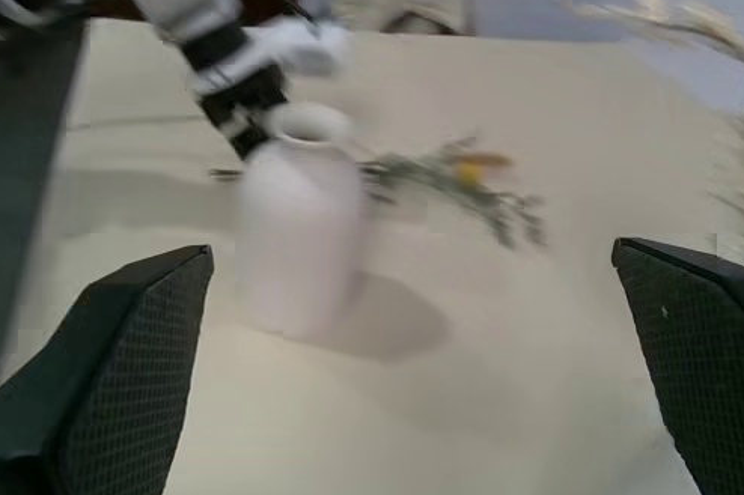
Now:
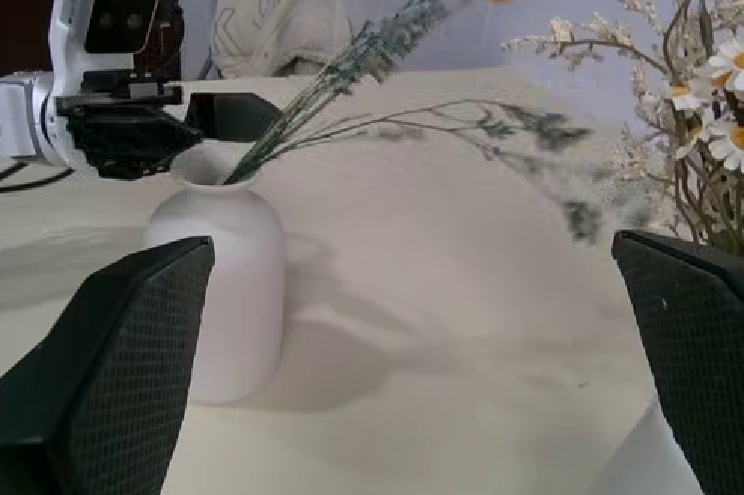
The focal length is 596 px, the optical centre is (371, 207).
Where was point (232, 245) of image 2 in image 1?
[312, 197]
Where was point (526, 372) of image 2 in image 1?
[580, 357]
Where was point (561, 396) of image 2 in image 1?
[611, 386]
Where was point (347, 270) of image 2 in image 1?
[422, 231]
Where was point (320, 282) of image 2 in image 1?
[394, 239]
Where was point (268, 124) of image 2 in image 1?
moved
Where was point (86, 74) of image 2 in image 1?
moved
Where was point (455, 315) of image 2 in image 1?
[520, 290]
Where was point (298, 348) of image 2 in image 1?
[365, 298]
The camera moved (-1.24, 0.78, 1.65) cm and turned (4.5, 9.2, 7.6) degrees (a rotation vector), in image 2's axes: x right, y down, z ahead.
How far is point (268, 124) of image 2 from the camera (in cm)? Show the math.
In image 1: it moved, so can't triangulate
Depth ≈ 32.3 cm
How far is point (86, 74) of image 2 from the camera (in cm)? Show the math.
In image 1: it moved, so can't triangulate
Depth ≈ 31.7 cm
